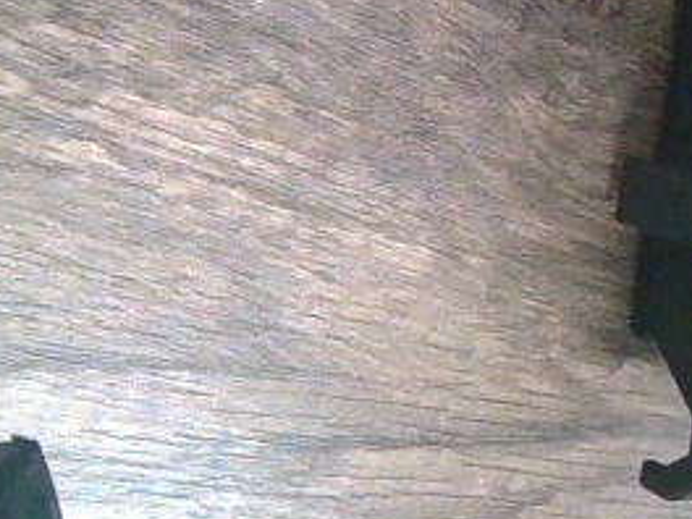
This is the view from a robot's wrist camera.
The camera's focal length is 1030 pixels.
### Kindly provide the distance between pixel (407,478) and pixel (483,179). Give it in cm. Answer in JSON.
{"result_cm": 6.1}

### Kindly provide the distance between pixel (108,56) and pixel (386,179). Give it in cm. Answer in JSON.
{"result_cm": 5.5}

### Kindly provide the distance between pixel (38,297) and pixel (515,87). Give it in cm. Answer in JSON.
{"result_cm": 9.5}

### Which has the larger distance to the camera, pixel (515,87) or pixel (108,56)? Answer in JSON.
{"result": "pixel (515,87)"}

